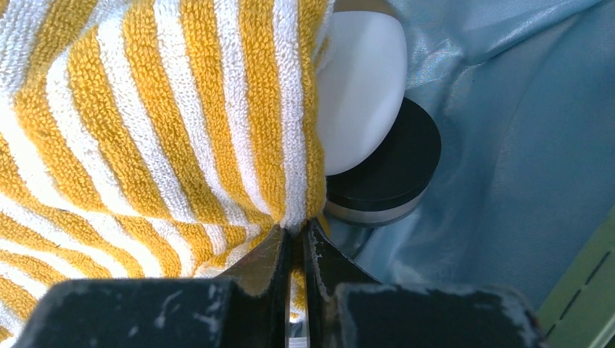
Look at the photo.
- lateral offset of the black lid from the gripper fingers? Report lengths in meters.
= right 0.034
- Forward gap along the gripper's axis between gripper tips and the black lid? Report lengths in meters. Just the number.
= 0.014
